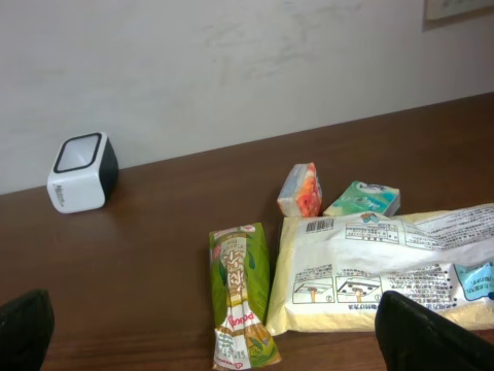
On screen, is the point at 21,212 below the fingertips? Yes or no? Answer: No
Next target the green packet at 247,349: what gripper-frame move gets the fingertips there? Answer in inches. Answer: Right: 0.9 in, down: 5.0 in, forward: 3.5 in
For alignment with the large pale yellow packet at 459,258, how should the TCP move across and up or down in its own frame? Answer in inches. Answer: Right: 7.0 in, down: 3.0 in
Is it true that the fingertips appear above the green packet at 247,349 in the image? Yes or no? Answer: Yes
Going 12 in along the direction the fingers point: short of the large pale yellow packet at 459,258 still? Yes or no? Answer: No
